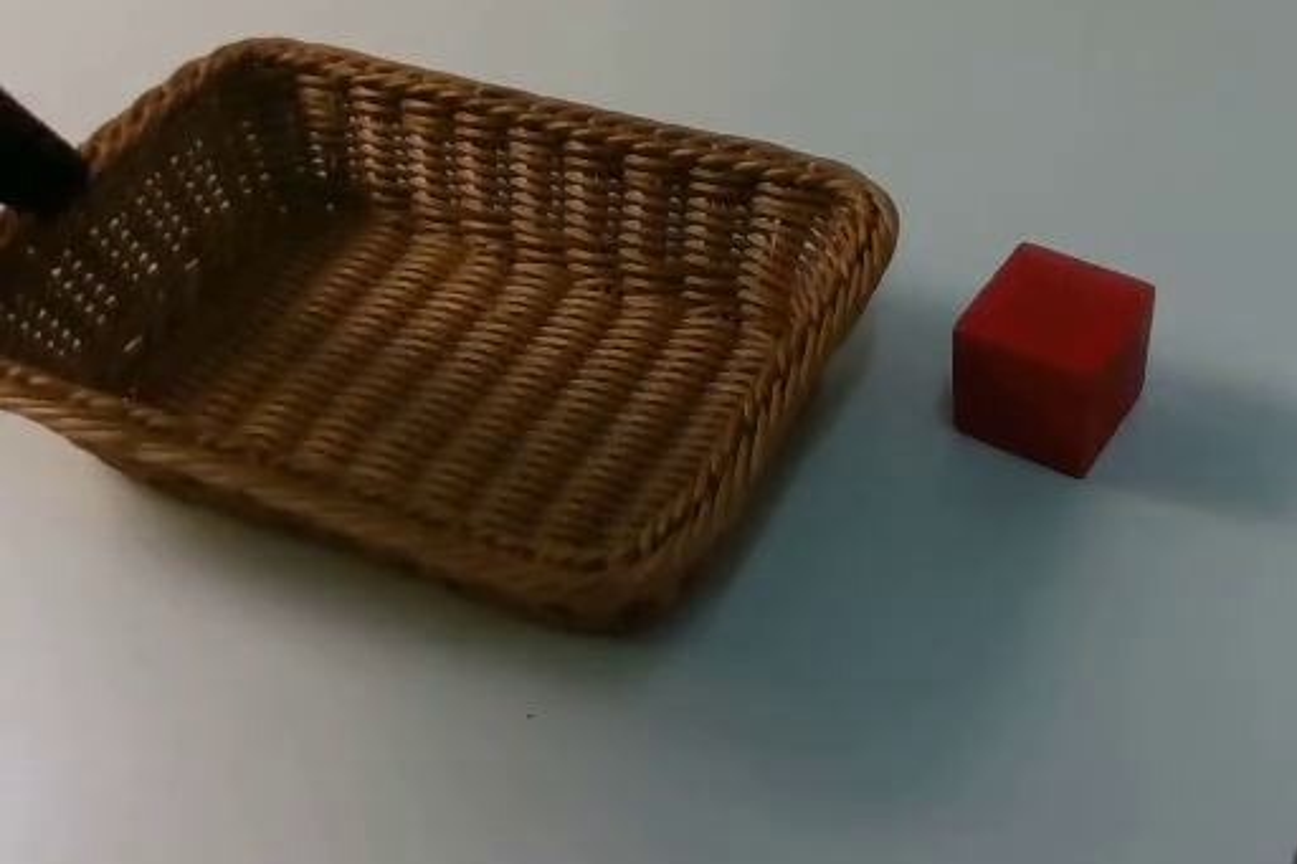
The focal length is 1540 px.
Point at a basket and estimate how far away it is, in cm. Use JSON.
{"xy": [497, 338], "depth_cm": 57.0}
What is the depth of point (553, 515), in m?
0.509
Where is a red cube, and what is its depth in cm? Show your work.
Location: (1050, 343)
Endpoints: (1013, 450), (1084, 263)
Size in the image = √((1084 - 1013)² + (450 - 263)²) = 200 px
Real size ≈ 6.5 cm
Distance from the camera = focal length · real size / size in the image = 1540 · 6.5 / 200 = 50.0 cm
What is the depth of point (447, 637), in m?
0.488
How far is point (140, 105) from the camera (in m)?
0.566
